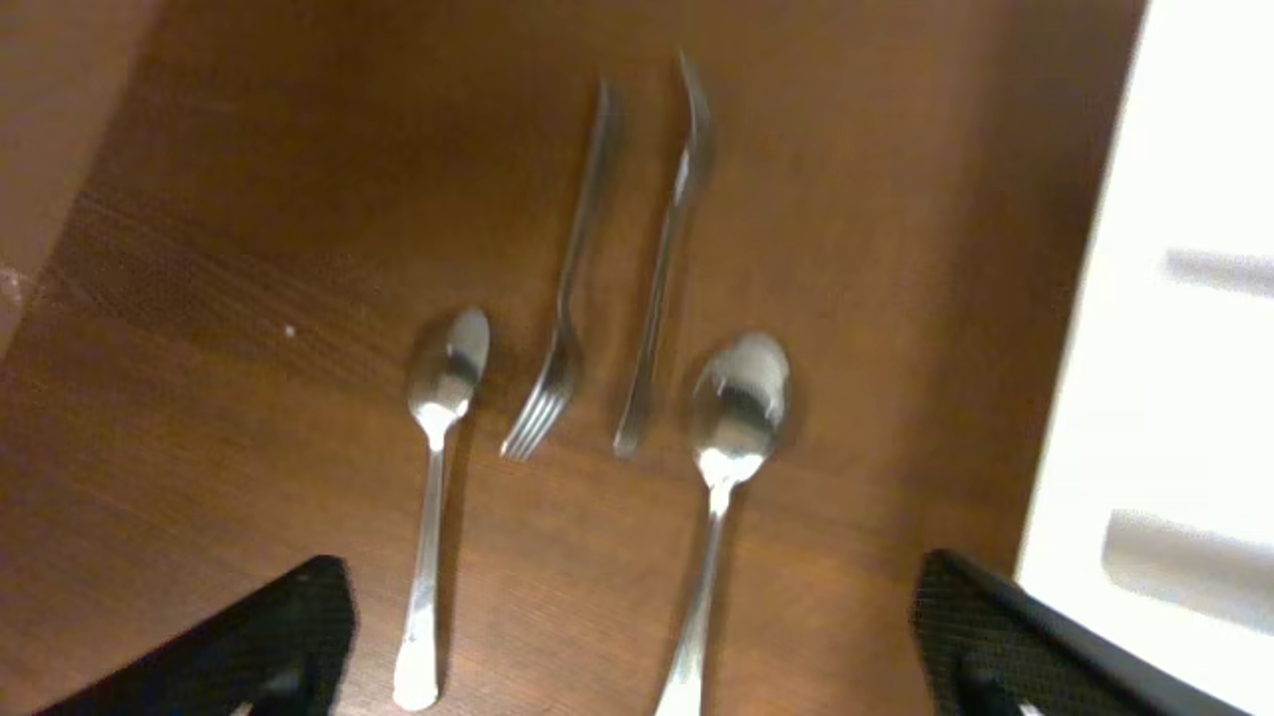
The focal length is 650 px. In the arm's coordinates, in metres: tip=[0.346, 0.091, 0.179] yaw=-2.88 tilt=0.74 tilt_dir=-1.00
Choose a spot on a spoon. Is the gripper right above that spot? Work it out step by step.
Spoon: pixel (448, 360)
Where the gripper would land: (752, 543)
Error right in the picture ≈ -0.147 m
Error up in the picture ≈ 0.085 m
Picture right, in the arm's axes = (cos(yaw), sin(yaw)) = (cos(-2.88), sin(-2.88)) = (-0.966, -0.259)
Picture up, in the arm's axes = (-sin(yaw), cos(yaw)) = (0.259, -0.966)
Move = error right · picture right + error up · picture up = -0.147 · (-0.966, -0.259) + 0.085 · (0.259, -0.966) = (0.164, -0.044) m
Target = tip + move = (0.346, 0.091) + (0.164, -0.044) = (0.510, 0.047) m
Distance to move = √(0.164² + (-0.044)²) = 0.170 m
Lined up (within 0.02 m)? 0.170 ≥ 0.02, so no
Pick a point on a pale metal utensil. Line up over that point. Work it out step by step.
Pale metal utensil: pixel (697, 156)
Where the gripper would land: (752, 543)
Error right in the picture ≈ -0.021 m
Error up in the picture ≈ 0.183 m
Picture right, in the arm's axes = (cos(yaw), sin(yaw)) = (cos(-2.88), sin(-2.88)) = (-0.966, -0.259)
Picture up, in the arm's axes = (-sin(yaw), cos(yaw)) = (0.259, -0.966)
Move = error right · picture right + error up · picture up = -0.021 · (-0.966, -0.259) + 0.183 · (0.259, -0.966) = (0.068, -0.171) m
Target = tip + move = (0.346, 0.091) + (0.068, -0.171) = (0.414, -0.080) m
Distance to move = √(0.068² + (-0.171)²) = 0.184 m
Lined up before moving (within 0.02 m)? 0.184 ≥ 0.02, so no
